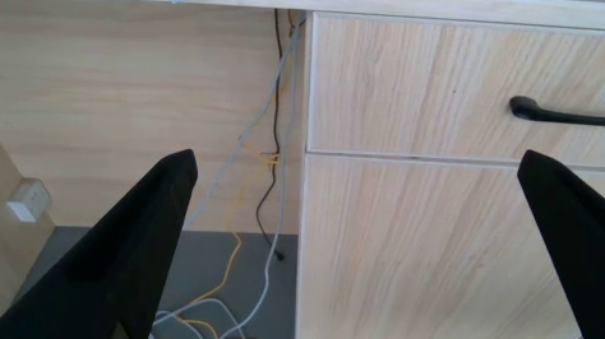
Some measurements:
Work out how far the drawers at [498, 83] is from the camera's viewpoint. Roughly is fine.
Approx. 27 centimeters
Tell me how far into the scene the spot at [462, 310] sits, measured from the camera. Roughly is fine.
Approx. 49 centimeters
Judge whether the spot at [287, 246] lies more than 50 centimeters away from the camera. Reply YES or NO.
YES
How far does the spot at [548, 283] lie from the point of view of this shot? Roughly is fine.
Approx. 44 centimeters
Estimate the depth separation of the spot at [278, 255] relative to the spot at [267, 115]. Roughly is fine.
Approx. 22 centimeters
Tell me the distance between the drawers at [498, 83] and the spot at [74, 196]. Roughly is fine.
Approx. 107 centimeters
